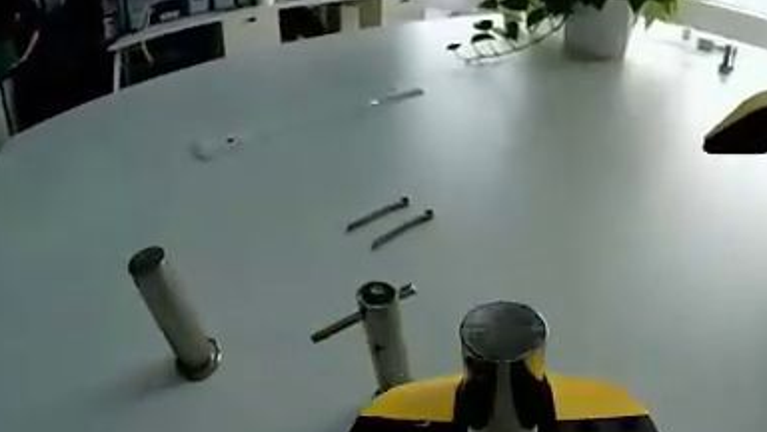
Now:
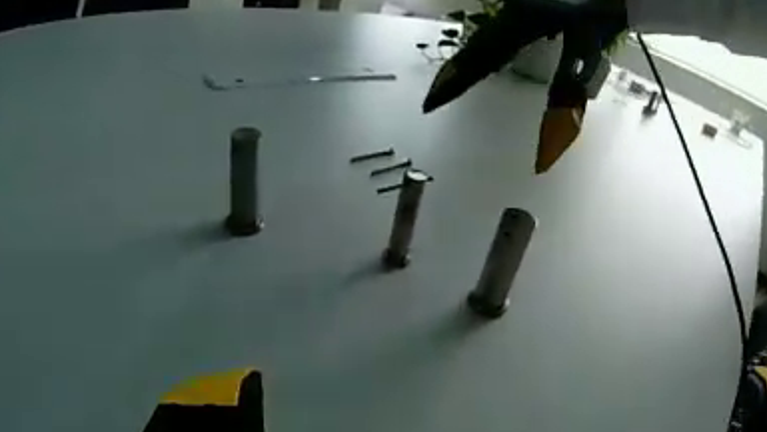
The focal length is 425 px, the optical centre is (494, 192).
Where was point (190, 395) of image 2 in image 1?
on the gripper
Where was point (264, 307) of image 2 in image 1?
out of view
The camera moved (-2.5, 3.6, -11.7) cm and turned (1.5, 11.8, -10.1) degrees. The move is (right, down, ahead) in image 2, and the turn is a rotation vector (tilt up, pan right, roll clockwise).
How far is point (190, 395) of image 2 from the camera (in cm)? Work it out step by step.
In image 1: it moves with the camera, so can't triangulate
Estimated depth: about 7.3 cm
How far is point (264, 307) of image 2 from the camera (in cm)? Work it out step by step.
In image 1: out of view, so can't triangulate
Estimated depth: about 19.6 cm
